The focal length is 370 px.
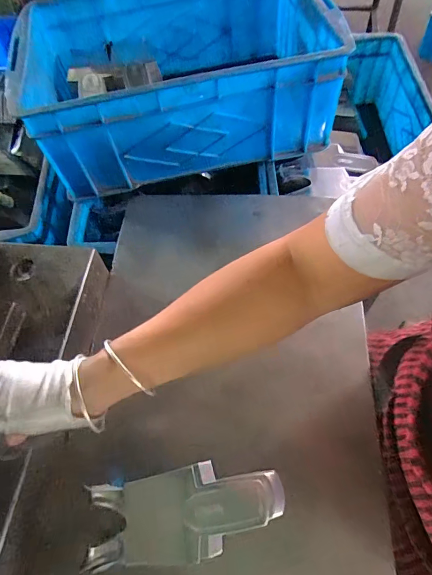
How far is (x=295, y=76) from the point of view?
47.5 cm

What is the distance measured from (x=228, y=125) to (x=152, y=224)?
18.4 centimetres

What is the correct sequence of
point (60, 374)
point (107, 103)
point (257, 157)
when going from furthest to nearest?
point (257, 157) → point (107, 103) → point (60, 374)

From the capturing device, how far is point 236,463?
16.03 inches

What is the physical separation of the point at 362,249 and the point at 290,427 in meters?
0.24

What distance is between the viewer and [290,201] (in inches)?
22.00

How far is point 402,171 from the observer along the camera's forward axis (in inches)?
9.22

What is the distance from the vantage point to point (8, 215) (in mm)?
690

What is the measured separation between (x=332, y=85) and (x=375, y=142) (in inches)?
18.59

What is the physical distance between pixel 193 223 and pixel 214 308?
10.91 inches

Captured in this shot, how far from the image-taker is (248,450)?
41.3cm

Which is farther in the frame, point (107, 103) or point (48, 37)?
point (48, 37)

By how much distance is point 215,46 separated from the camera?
2.281 feet

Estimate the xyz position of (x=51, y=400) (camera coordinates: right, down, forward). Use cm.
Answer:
(-12.0, 8.1, 28.0)

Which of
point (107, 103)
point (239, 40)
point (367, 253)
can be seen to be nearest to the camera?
point (367, 253)

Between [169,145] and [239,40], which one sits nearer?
[169,145]

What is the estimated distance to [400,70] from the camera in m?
0.72

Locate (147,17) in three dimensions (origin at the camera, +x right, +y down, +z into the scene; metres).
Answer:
(-0.120, -0.476, 0.627)

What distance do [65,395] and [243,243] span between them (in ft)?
1.13

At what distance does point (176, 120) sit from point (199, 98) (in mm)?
44

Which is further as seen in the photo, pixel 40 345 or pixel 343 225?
pixel 40 345

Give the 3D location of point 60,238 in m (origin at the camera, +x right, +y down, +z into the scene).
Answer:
(-0.287, -0.092, 0.689)

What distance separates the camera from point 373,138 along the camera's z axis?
898 mm
